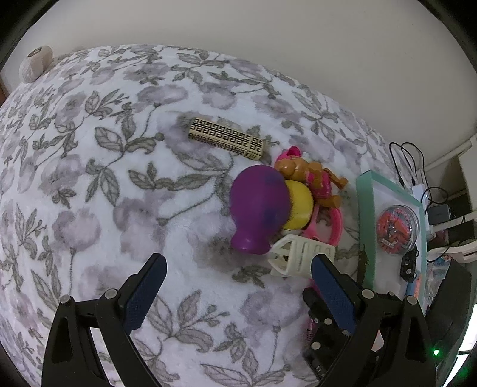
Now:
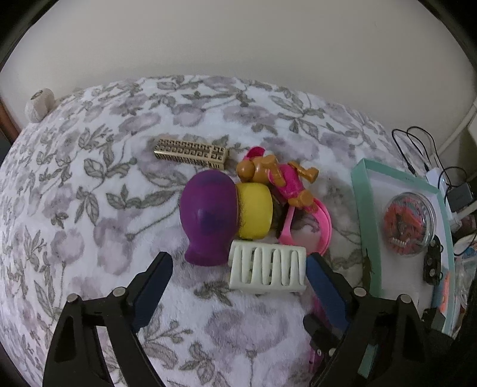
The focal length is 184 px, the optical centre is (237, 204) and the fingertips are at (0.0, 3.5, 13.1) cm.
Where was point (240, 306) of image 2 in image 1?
[271, 288]
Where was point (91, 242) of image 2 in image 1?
[110, 225]
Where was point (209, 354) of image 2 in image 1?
[242, 333]
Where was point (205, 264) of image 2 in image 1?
[252, 251]
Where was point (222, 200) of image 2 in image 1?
[278, 196]
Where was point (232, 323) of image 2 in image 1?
[263, 303]
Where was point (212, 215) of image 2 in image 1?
[270, 209]
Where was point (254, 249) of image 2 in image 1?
[292, 241]
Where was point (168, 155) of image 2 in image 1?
[204, 137]
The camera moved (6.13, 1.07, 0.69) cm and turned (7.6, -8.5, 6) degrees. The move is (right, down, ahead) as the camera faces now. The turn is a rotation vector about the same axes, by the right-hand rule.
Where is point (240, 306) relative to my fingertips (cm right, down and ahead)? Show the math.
In image 1: (271, 288)
Lens distortion: large, but it mostly cancels out here
Without the rotation = (271, 288) rotated by (-7.6, 8.5, -6) degrees = (315, 318)
Disparity in x = 315 - 240 = 75 px
Pixels from centre = 315 - 237 = 78 px
Depth = (focal length * move right - pixels from centre * move ahead) / disparity = (184 * 6.13 - 78 * 0.69) / 75 = (1127.92 - 53.82) / 75 = 1074.1 / 75 = 14.3 cm
Right of the camera ≈ 0.2 cm
Down from the camera ≈ 8.9 cm
Offset = (right, down, depth) - fingertips = (0.2, 8.9, 14.3) - (0.0, 3.5, 13.1) = (0.2, 5.4, 1.2) cm
Between the fingers? no
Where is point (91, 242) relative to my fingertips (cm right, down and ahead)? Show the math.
In image 1: (110, 225)
Lens distortion: too large to triangulate
Depth by eye ≈ 14.4 cm
Right of the camera ≈ -15.4 cm
Down from the camera ≈ 4.0 cm
Offset = (right, down, depth) - fingertips = (-15.4, 4.0, 14.4) - (0.0, 3.5, 13.1) = (-15.4, 0.5, 1.3) cm
Between the fingers? no
